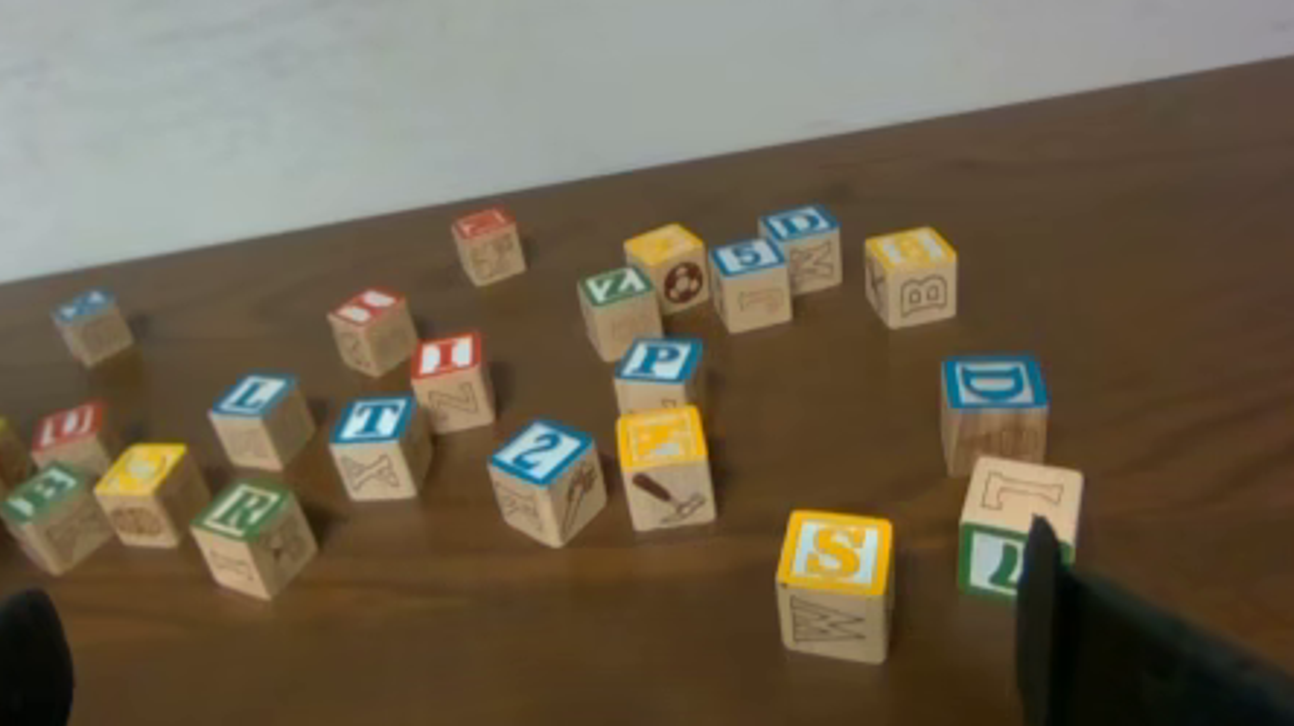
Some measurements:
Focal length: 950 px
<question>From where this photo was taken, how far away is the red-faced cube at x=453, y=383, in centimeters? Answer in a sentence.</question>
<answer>The range from the camera to the red-faced cube at x=453, y=383 is 40 cm.</answer>
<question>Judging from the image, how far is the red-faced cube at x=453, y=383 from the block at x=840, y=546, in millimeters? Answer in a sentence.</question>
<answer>Measured in 3D, the distance from the red-faced cube at x=453, y=383 to the block at x=840, y=546 is 181 mm.</answer>
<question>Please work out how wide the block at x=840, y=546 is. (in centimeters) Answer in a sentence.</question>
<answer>Side to side, the width of the block at x=840, y=546 is about 3 cm.</answer>
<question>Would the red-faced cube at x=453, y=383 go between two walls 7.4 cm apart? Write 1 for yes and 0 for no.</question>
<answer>1</answer>
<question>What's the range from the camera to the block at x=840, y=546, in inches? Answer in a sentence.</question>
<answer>The block at x=840, y=546 has a depth from the camera of 11 in.</answer>
